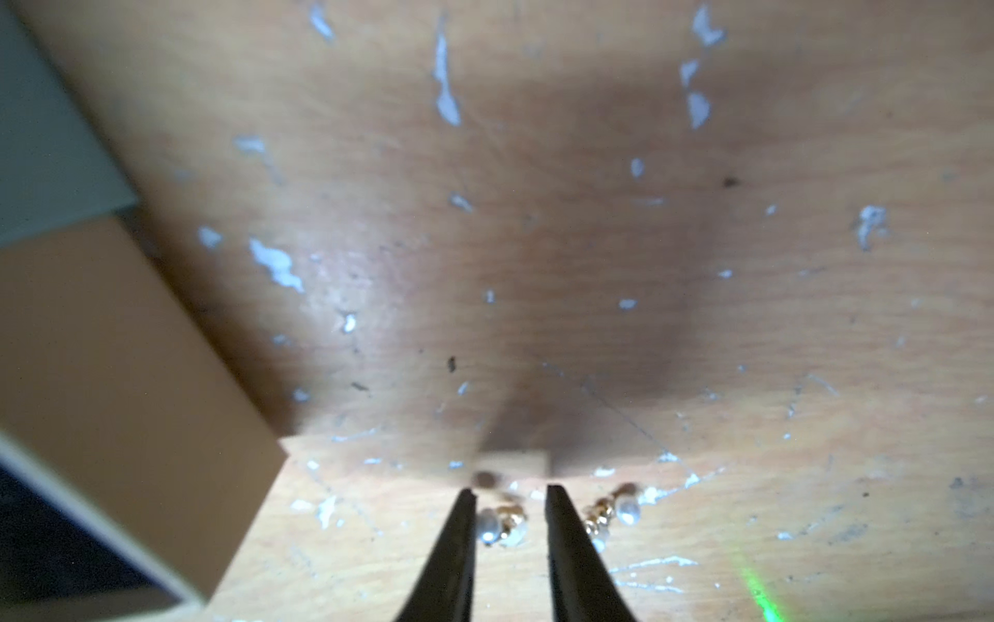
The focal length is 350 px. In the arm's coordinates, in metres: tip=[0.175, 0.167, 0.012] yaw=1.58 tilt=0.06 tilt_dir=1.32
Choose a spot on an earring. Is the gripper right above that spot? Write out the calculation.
Earring: at (502, 525)
Going straight down, the gripper lands at: (514, 481)
Offset right in the image ≈ -0.004 m
Offset up in the image ≈ -0.015 m
Image right, in the arm's axes = (cos(yaw), sin(yaw)) = (cos(1.58), sin(1.58)) = (-0.009, 1.000)
Image up, in the arm's axes = (-sin(yaw), cos(yaw)) = (-1.000, -0.009)
Move = offset right × image right + offset up × image up = -0.004 × (-0.009, 1.000) + (-0.015) × (-1.000, -0.009) = (0.015, -0.004) m
Goal = tip + move = (0.175, 0.167) + (0.015, -0.004) = (0.190, 0.163) m
Distance to move = √(0.015² + (-0.004)²) = 0.016 m
Lined up (within 0.02 m)? 0.016 < 0.02, so yes
